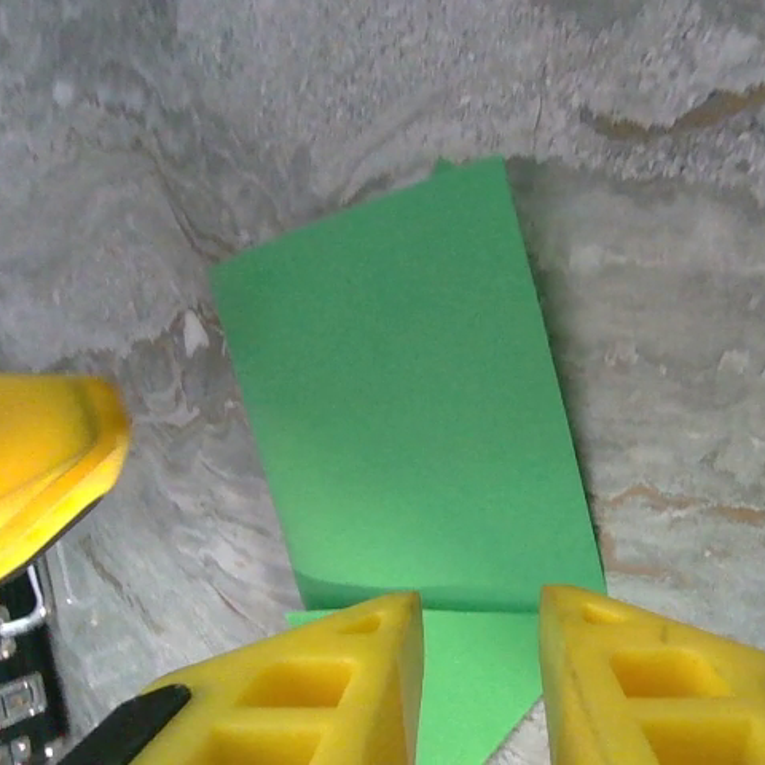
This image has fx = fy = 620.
Measured from the fingertips, the paper at (386,335) is 8.3cm away.
